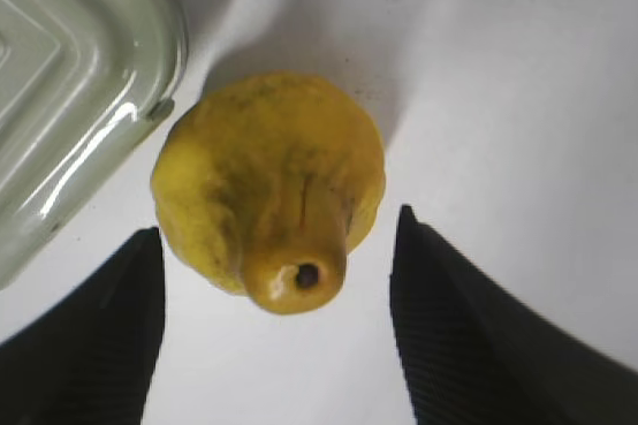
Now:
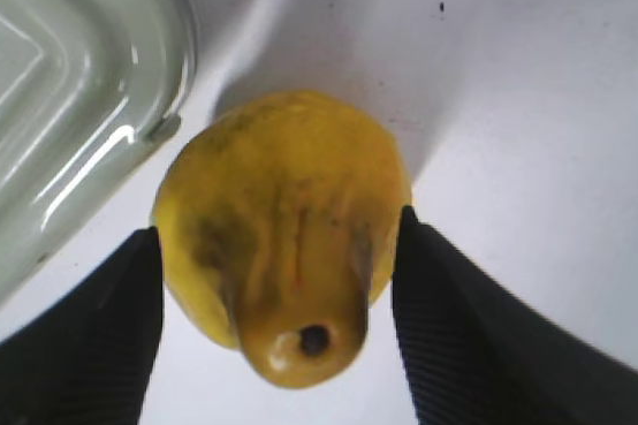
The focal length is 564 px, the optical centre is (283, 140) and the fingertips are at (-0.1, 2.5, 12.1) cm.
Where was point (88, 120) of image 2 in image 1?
[97, 101]
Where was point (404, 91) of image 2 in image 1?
[368, 66]
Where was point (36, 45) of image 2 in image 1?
[53, 39]
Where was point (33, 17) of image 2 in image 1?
[51, 16]
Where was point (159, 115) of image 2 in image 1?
[157, 97]
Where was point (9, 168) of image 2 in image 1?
[28, 146]
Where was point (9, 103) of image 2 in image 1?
[29, 89]
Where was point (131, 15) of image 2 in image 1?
[133, 11]
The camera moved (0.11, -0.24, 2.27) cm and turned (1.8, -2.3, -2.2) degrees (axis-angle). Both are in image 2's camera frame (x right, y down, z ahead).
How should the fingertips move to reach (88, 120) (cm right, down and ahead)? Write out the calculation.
Match in image 1: (97, 101)
Lens distortion: small
With the camera's turn undone = (97, 101) rotated by (-1.8, 2.3, 2.2) degrees = (123, 113)
Parallax in x = 123 - 88 = 35 px
Pixels from centre = 123 - 283 = -160 px
Depth = (focal length * move right - pixels from centre * move ahead) / parallax = (564 * 0.11 - (-160) * 2.27) / 35 = (62.04 - (-363.2)) / 35 = 425.24 / 35 = 12.1 cm
Right of the camera = (x - centre x) * depth / focal length = (88 - 283) * 12.1 / 564 = -4.2 cm
Down from the camera = (y - centre y) * depth / focal length = (120 - 140) * 12.1 / 564 = -0.4 cm
From the fingertips = (right, down, depth) - fingertips = (-4.2, -0.4, 12.1) - (-0.1, 2.5, 12.1) = (-4.1, -2.9, 0.0) cm
Between the fingers? no
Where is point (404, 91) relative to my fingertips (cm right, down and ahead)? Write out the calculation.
Match in image 1: (368, 66)
Lens distortion: small
With the camera's turn undone = (368, 66) rotated by (-1.8, 2.3, 2.2) degrees = (393, 87)
Parallax in x = 393 - 404 = -11 px
Pixels from centre = 393 - 283 = 110 px
Depth = (focal length * move right - pixels from centre * move ahead) / parallax = (564 * 0.11 - 110 * 2.27) / (-11) = (62.04 - 249.7) / (-11) = -187.66 / (-11) = 17.1 cm
Right of the camera = (x - centre x) * depth / focal length = (404 - 283) * 17.1 / 564 = 3.7 cm
Down from the camera = (y - centre y) * depth / focal length = (91 - 140) * 17.1 / 564 = -1.5 cm
From the fingertips = (right, down, depth) - fingertips = (3.7, -1.5, 17.1) - (-0.1, 2.5, 12.1) = (3.8, -4.0, 5.0) cm
Between the fingers? no
